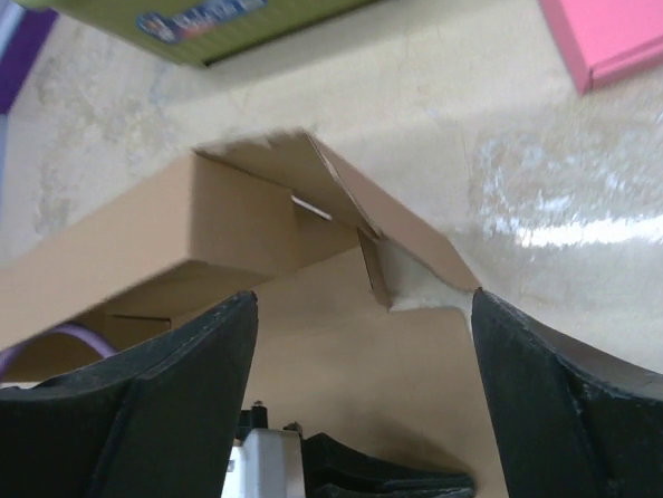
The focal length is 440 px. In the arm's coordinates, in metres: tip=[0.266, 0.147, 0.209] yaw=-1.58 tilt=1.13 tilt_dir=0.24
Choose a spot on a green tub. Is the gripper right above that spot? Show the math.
Green tub: pixel (192, 17)
Going straight down, the gripper lands at: (489, 316)
Error right in the picture ≈ -0.208 m
Error up in the picture ≈ 0.250 m
Picture right, in the arm's axes = (cos(yaw), sin(yaw)) = (cos(-1.58), sin(-1.58)) = (-0.009, -1.000)
Picture up, in the arm's axes = (-sin(yaw), cos(yaw)) = (1.000, -0.009)
Move = error right × picture right + error up × picture up = -0.208 × (-0.009, -1.000) + 0.250 × (1.000, -0.009) = (0.252, 0.206) m
Target = tip + move = (0.266, 0.147) + (0.252, 0.206) = (0.518, 0.353) m
Distance to move = √(0.252² + 0.206²) = 0.325 m
Lined up (within 0.02 m)? 0.325 ≥ 0.02, so no
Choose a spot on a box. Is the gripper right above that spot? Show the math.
Box: pixel (618, 22)
Going straight down, the gripper lands at: (489, 316)
Error right in the picture ≈ 0.098 m
Error up in the picture ≈ 0.177 m
Picture right, in the arm's axes = (cos(yaw), sin(yaw)) = (cos(-1.58), sin(-1.58)) = (-0.009, -1.000)
Picture up, in the arm's axes = (-sin(yaw), cos(yaw)) = (1.000, -0.009)
Move = error right × picture right + error up × picture up = 0.098 × (-0.009, -1.000) + 0.177 × (1.000, -0.009) = (0.176, -0.100) m
Target = tip + move = (0.266, 0.147) + (0.176, -0.100) = (0.442, 0.047) m
Distance to move = √(0.176² + (-0.100)²) = 0.202 m
Lined up (within 0.02 m)? 0.202 ≥ 0.02, so no
